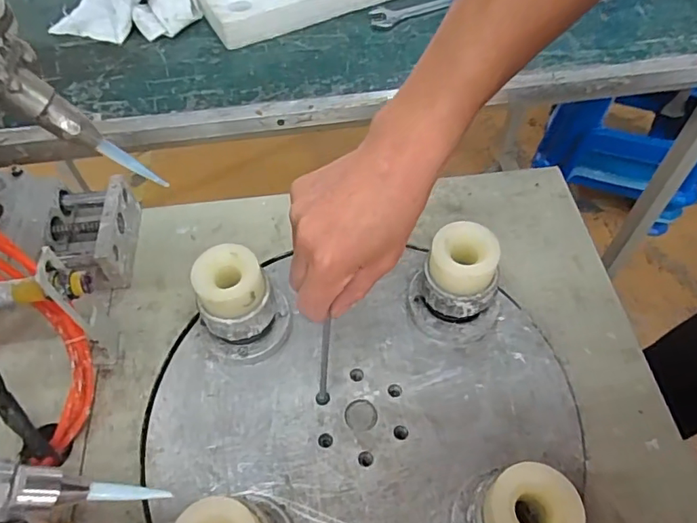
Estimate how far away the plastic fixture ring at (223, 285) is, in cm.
41.3
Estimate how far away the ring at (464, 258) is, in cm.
41.9
